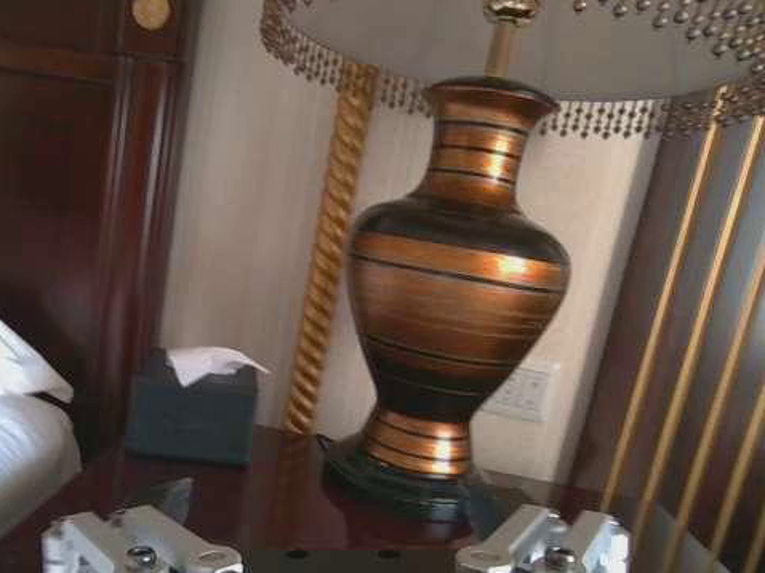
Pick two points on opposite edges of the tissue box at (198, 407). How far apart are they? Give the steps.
Actual size ≈ 13.5 cm
Edge pixels: (132, 400), (255, 414)
Size in pixels = √((255 - 132)² + (414 - 400)²) = 124 px
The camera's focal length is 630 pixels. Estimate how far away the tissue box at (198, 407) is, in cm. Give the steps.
Depth = focal length · actual size / size in pixels = 630 · 13.5 / 124 = 68.6 cm
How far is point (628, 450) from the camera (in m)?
0.852
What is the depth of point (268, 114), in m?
0.846
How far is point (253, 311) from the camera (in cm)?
89.6
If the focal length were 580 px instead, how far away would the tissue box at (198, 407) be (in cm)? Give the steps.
Depth = focal length · actual size / size in pixels = 580 · 13.5 / 124 = 63.1 cm
